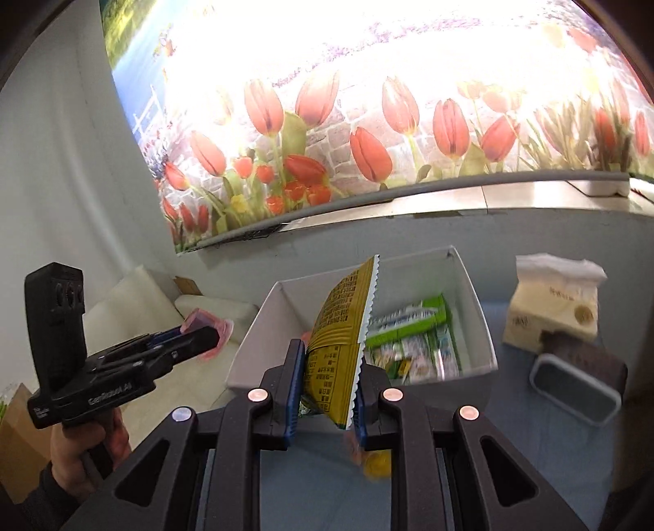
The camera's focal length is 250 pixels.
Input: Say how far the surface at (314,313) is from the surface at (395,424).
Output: The distance is about 36.8 cm.
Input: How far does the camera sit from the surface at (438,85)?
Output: 25.6 cm from the camera.
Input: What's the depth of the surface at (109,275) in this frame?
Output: 93.7 cm or so.
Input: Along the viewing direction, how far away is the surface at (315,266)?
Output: The camera is 63.0 cm from the surface at (315,266).
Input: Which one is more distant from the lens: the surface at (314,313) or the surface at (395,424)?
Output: the surface at (314,313)
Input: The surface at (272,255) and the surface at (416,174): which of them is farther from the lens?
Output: I think the surface at (272,255).
